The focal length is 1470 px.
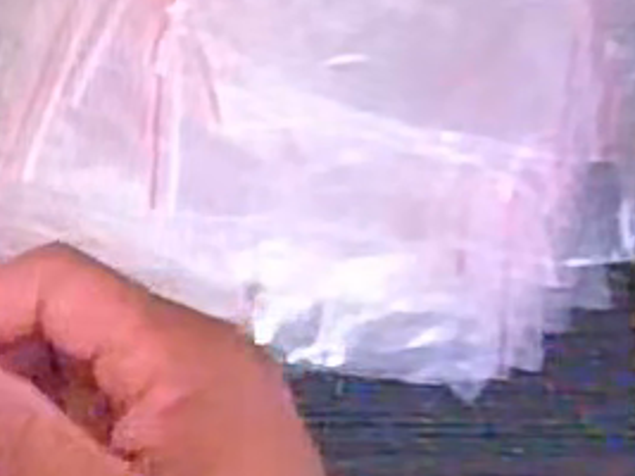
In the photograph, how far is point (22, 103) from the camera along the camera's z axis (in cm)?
48.6

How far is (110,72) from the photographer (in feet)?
1.62

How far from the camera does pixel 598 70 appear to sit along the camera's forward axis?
20.98 inches

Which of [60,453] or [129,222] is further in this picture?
[129,222]

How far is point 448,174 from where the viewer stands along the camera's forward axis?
51.0 cm

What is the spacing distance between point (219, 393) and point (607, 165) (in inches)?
9.40

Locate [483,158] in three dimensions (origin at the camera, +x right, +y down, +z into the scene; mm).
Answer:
(57, -28, 514)

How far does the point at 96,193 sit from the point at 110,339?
0.16m

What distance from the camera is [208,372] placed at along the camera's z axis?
326mm

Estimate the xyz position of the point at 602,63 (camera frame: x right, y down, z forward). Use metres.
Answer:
(0.102, -0.063, 0.542)

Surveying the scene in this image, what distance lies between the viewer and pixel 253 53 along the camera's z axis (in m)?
0.51

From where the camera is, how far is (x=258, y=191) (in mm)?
498

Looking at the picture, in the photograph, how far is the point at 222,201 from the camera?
1.624 ft

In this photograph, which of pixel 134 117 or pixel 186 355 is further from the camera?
pixel 134 117

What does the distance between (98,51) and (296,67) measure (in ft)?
0.22

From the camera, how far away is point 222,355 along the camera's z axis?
33.1cm

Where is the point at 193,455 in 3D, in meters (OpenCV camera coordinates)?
(-0.027, 0.047, 0.316)

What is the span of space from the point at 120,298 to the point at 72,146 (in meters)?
0.16

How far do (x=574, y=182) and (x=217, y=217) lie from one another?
125 millimetres

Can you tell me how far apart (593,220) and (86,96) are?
18.0 cm
